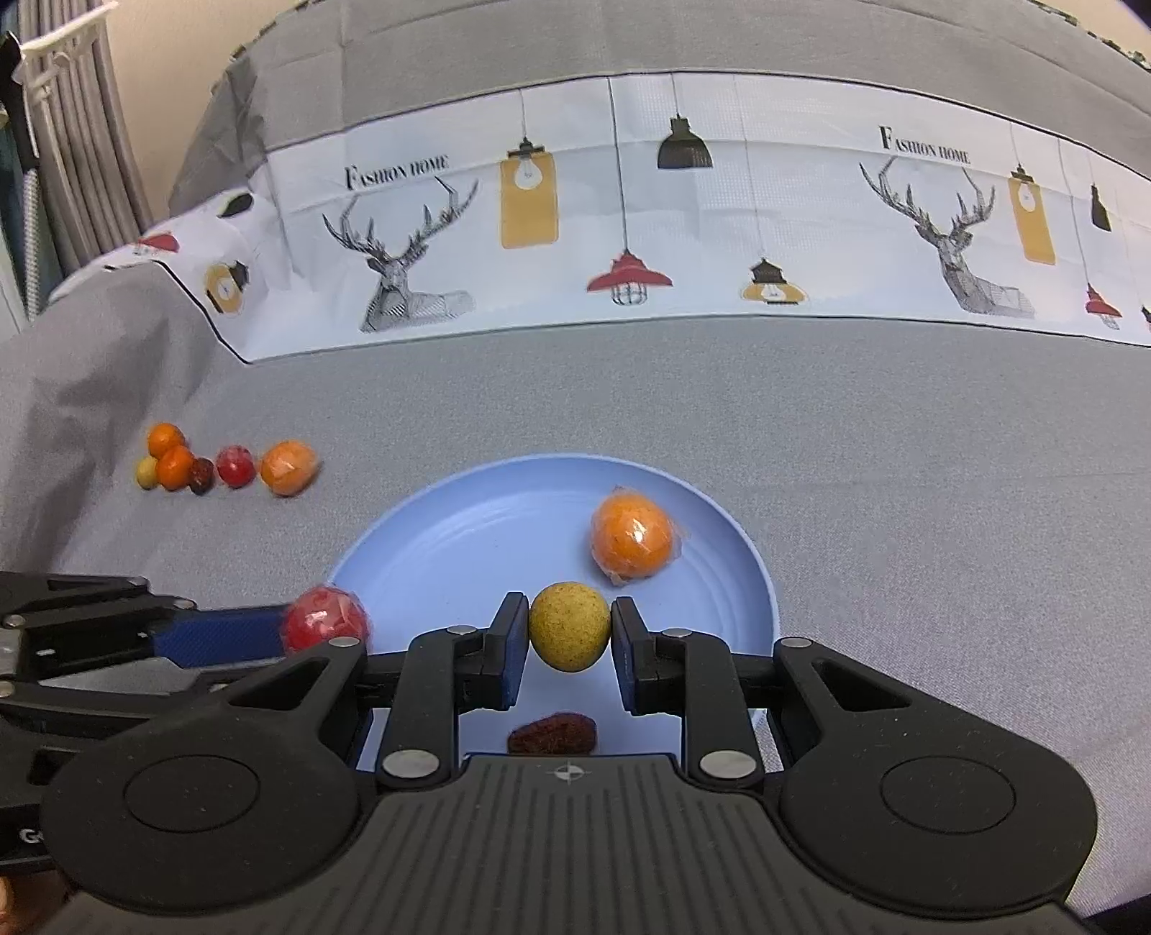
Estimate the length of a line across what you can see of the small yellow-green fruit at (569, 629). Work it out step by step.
Actual span: about 2.3 cm
Edges: (569, 582), (569, 672)
Apparent span = 672 - 582 = 90 px
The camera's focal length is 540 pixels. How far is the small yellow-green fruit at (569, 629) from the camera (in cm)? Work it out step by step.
Depth = focal length * actual span / apparent span = 540 * 2.3 / 90 = 13.8 cm
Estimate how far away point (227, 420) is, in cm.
42.4
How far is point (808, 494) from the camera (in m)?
0.28
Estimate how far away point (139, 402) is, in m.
0.39
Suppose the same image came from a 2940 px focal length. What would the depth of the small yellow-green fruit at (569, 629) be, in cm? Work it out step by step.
Depth = focal length * actual span / apparent span = 2940 * 2.3 / 90 = 75.1 cm
